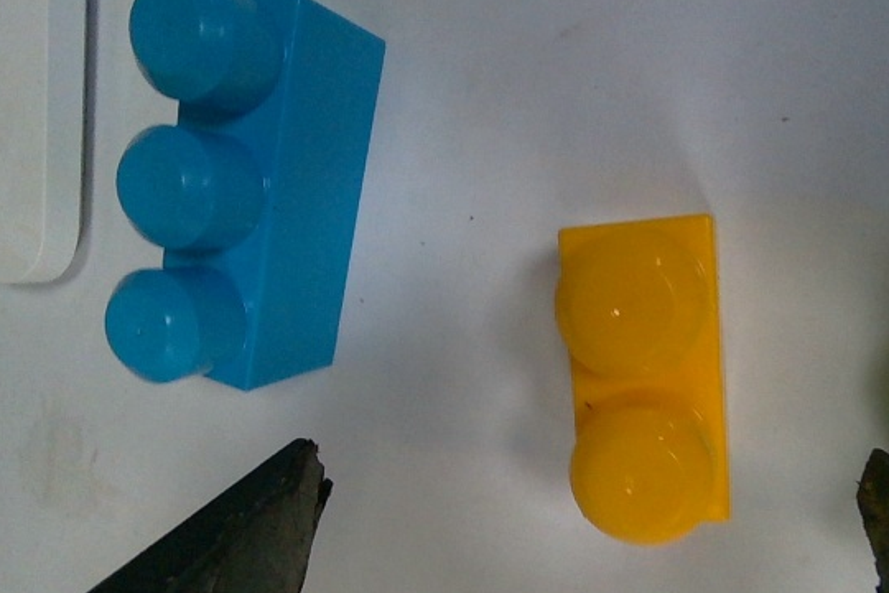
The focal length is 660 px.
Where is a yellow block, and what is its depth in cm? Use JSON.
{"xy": [637, 297], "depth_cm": 11.2}
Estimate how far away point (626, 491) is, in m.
0.118
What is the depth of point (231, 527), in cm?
7.7
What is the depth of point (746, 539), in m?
0.168
